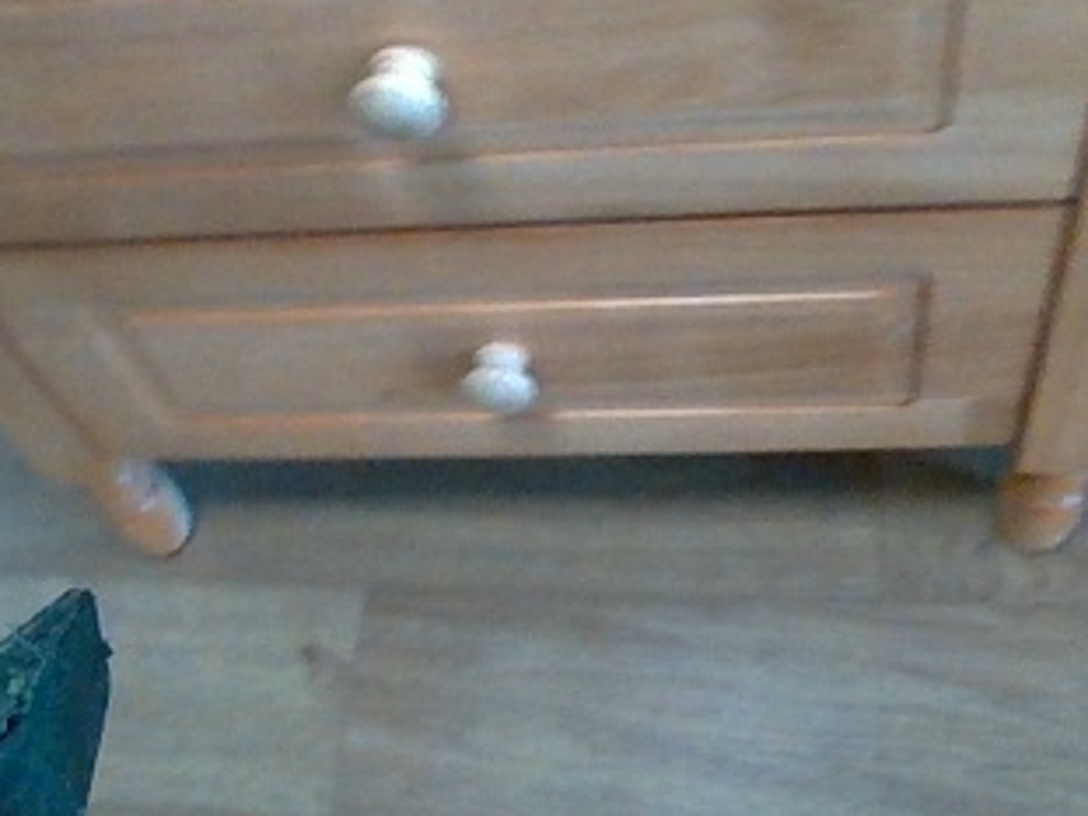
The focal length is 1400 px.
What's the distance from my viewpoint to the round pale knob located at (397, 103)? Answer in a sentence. Seen from the camera, the round pale knob located at (397, 103) lies at a depth of 0.368 m.
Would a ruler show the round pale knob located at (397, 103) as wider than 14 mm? yep
